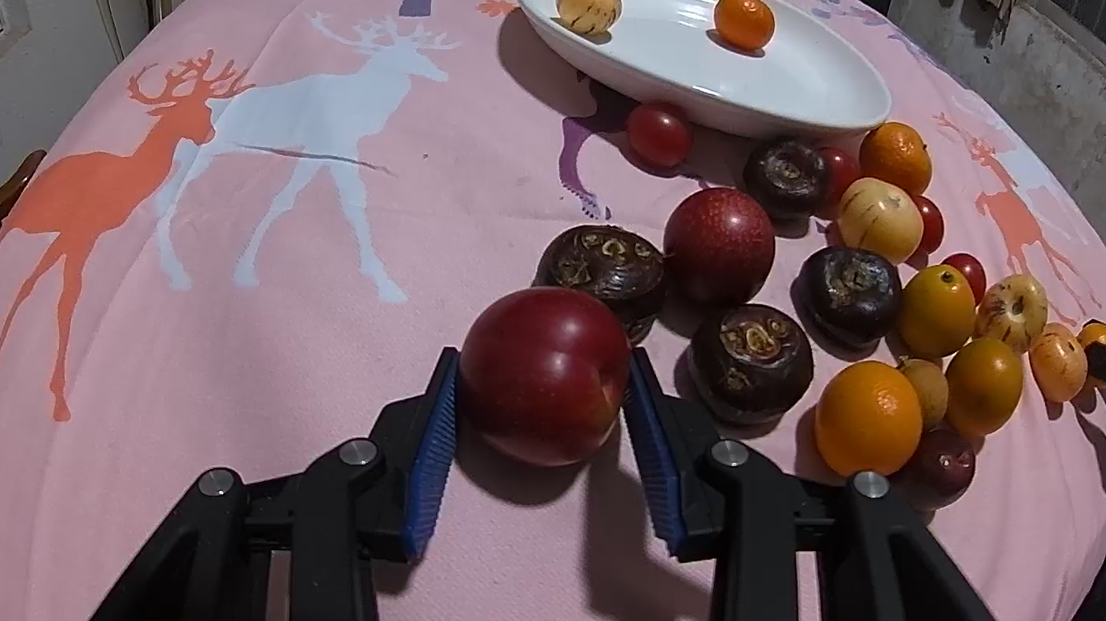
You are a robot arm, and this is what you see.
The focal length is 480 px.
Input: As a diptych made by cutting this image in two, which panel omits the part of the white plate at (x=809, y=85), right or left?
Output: left
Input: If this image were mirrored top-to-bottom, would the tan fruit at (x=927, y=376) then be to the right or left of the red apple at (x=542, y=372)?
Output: right
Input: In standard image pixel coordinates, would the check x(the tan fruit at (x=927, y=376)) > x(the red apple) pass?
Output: yes
